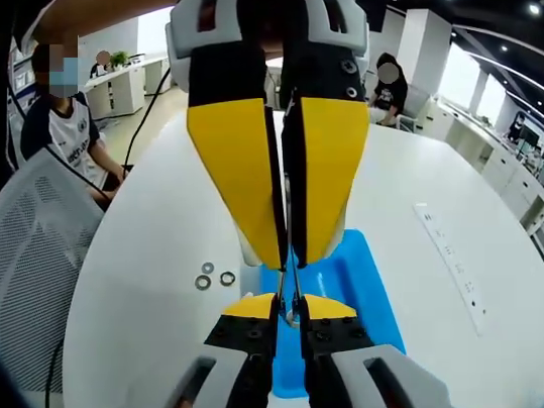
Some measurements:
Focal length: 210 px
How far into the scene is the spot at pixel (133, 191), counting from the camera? 32.8 centimeters
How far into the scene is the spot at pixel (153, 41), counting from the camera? 288.1 centimeters
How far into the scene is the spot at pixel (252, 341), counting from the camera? 6.6 centimeters
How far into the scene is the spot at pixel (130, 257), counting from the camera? 23.6 centimeters
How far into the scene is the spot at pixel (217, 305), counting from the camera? 21.1 centimeters
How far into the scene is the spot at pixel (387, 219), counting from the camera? 33.2 centimeters
